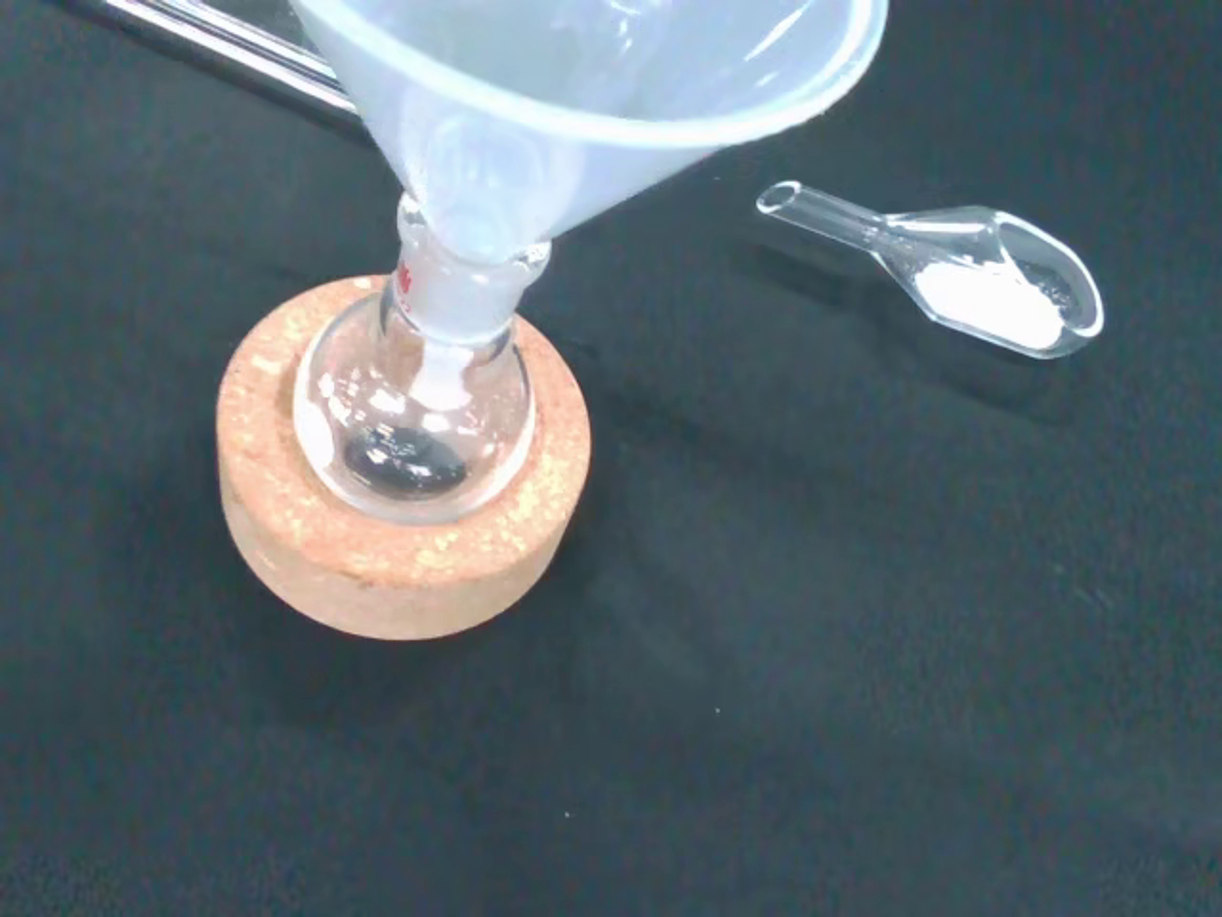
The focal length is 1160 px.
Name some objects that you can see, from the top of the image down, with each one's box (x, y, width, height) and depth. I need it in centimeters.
1. glass weighing funnel: [756, 181, 348, 178], 34.4 cm
2. glass round-bottom flask: [294, 199, 256, 324], 23.1 cm
3. white powder: [915, 264, 149, 88], 34.7 cm

